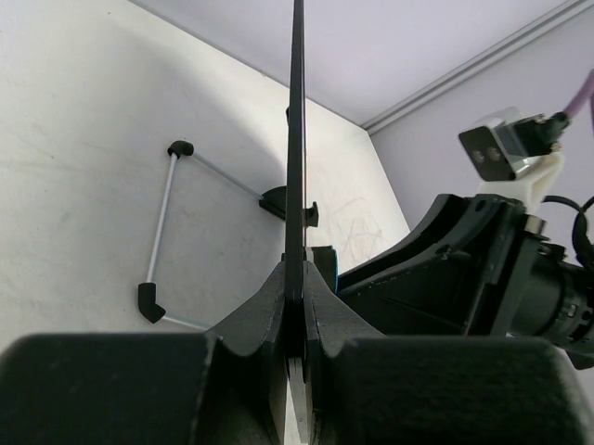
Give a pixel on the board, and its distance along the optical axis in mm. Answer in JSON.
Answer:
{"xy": [297, 140], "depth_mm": 140}

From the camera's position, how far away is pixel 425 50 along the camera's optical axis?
66.4 centimetres

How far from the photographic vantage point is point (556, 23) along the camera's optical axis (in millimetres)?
688

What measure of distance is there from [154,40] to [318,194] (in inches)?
10.31

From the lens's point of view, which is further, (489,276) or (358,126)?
(358,126)

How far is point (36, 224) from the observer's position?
0.637ft

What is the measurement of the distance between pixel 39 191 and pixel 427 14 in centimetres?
59.4

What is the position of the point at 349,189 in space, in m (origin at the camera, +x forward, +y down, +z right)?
(0.599, -0.064, 0.083)

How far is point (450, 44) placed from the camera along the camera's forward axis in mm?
678

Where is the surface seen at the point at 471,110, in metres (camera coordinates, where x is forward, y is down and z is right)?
(0.778, -0.253, 0.373)

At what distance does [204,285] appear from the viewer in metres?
0.272

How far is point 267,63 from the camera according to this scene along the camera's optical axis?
53.0 centimetres

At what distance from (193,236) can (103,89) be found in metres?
0.128

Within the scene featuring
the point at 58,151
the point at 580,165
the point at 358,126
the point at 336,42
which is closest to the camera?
the point at 58,151

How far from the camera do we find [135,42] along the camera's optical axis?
1.053ft

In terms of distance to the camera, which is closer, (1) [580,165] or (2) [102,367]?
(2) [102,367]

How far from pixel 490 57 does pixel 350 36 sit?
1.220 feet

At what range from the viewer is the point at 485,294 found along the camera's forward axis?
201 millimetres
